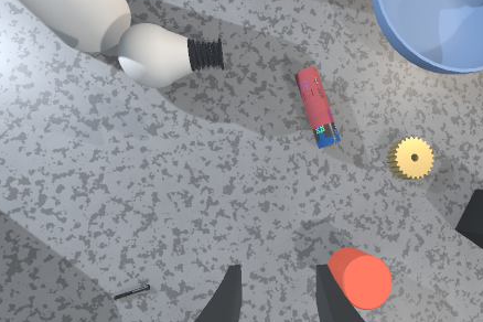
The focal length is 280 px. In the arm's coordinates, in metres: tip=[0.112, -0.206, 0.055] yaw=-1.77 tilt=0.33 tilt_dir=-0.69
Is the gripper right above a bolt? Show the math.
Bolt: at (131, 292)
Going straight down, the gripper lands at: (256, 239)
Error right in the picture ≈ -0.100 m
Error up in the picture ≈ -0.037 m
Picture right, in the arm's axes = (cos(yaw), sin(yaw)) = (cos(-1.77), sin(-1.77)) = (-0.198, -0.980)
Picture up, in the arm's axes = (-sin(yaw), cos(yaw)) = (0.980, -0.198)
Move = error right × picture right + error up × picture up = -0.100 × (-0.198, -0.980) + (-0.037) × (0.980, -0.198) = (-0.016, 0.105) m
Target = tip + move = (0.112, -0.206) + (-0.016, 0.105) = (0.096, -0.101) m
Length of the move = √((-0.016)² + 0.105²) = 0.106 m
Lined up (within 0.02 m)? 0.106 ≥ 0.02, so no
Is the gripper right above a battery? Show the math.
Battery: at (317, 107)
Going straight down, the gripper lands at: (256, 239)
Error right in the picture ≈ 0.051 m
Error up in the picture ≈ 0.114 m
Picture right, in the arm's axes = (cos(yaw), sin(yaw)) = (cos(-1.77), sin(-1.77)) = (-0.198, -0.980)
Picture up, in the arm's axes = (-sin(yaw), cos(yaw)) = (0.980, -0.198)
Move = error right × picture right + error up × picture up = 0.051 × (-0.198, -0.980) + 0.114 × (0.980, -0.198) = (0.102, -0.073) m
Target = tip + move = (0.112, -0.206) + (0.102, -0.073) = (0.214, -0.279) m
Length of the move = √(0.102² + (-0.073)²) = 0.125 m
Lined up (within 0.02 m)? 0.125 ≥ 0.02, so no
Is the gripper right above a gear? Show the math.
Gear: at (409, 158)
Going straight down, the gripper lands at: (256, 239)
Error right in the picture ≈ 0.140 m
Error up in the picture ≈ 0.072 m
Picture right, in the arm's axes = (cos(yaw), sin(yaw)) = (cos(-1.77), sin(-1.77)) = (-0.198, -0.980)
Picture up, in the arm's axes = (-sin(yaw), cos(yaw)) = (0.980, -0.198)
Move = error right × picture right + error up × picture up = 0.140 × (-0.198, -0.980) + 0.072 × (0.980, -0.198) = (0.043, -0.151) m
Target = tip + move = (0.112, -0.206) + (0.043, -0.151) = (0.155, -0.357) m
Length of the move = √(0.043² + (-0.151)²) = 0.157 m
Lined up (within 0.02 m)? 0.157 ≥ 0.02, so no
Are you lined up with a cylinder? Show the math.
Cylinder: at (361, 277)
Going straight down, the gripper lands at: (256, 239)
Error right in the picture ≈ 0.078 m
Error up in the picture ≈ -0.025 m
Picture right, in the arm's axes = (cos(yaw), sin(yaw)) = (cos(-1.77), sin(-1.77)) = (-0.198, -0.980)
Picture up, in the arm's axes = (-sin(yaw), cos(yaw)) = (0.980, -0.198)
Move = error right × picture right + error up × picture up = 0.078 × (-0.198, -0.980) + (-0.025) × (0.980, -0.198) = (-0.040, -0.071) m
Target = tip + move = (0.112, -0.206) + (-0.040, -0.071) = (0.072, -0.277) m
Length of the move = √((-0.040)² + (-0.071)²) = 0.081 m
Lined up (within 0.02 m)? 0.081 ≥ 0.02, so no
